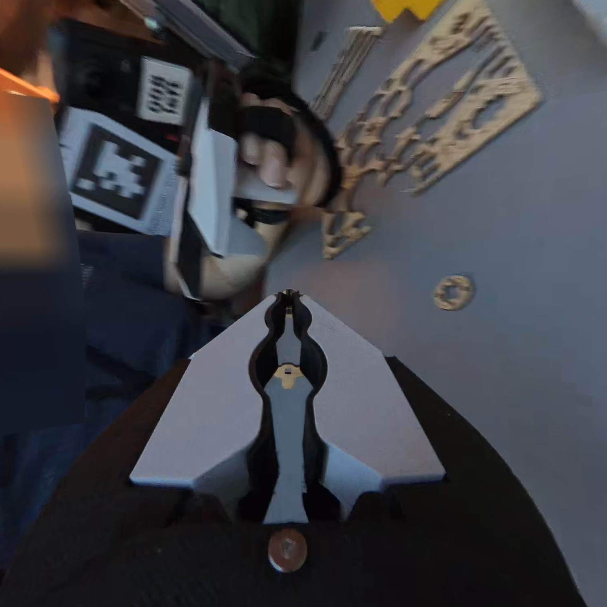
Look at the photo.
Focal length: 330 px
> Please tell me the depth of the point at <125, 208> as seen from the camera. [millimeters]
750
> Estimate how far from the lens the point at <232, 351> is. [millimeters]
96
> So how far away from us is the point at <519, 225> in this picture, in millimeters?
186
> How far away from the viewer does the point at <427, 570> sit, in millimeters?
46
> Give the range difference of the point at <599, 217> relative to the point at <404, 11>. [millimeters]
-217
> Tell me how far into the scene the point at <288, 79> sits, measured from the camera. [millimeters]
674
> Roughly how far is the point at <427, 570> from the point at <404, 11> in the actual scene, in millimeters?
487
